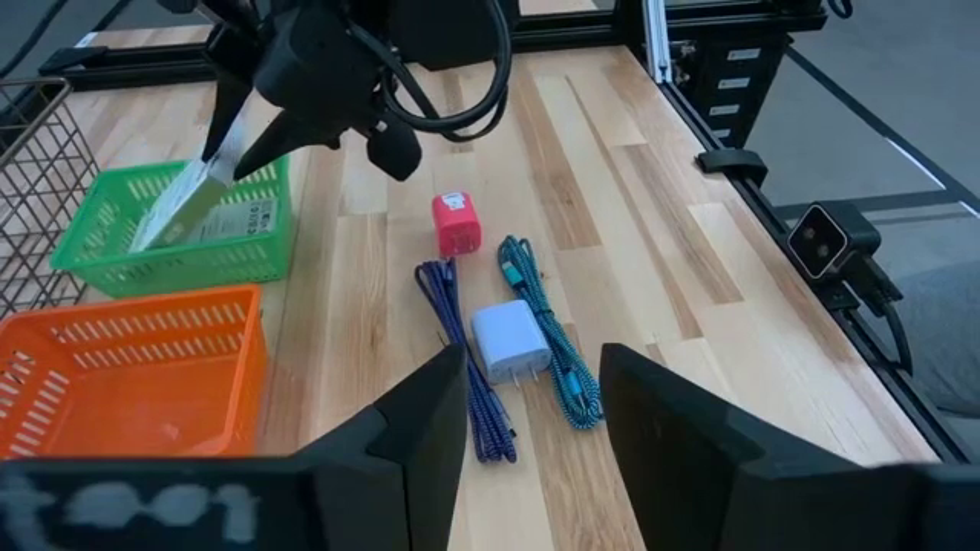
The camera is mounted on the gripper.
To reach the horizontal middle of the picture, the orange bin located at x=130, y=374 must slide right.
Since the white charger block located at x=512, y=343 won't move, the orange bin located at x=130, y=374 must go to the right in the image to meet it.
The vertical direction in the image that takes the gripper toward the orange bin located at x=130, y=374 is down.
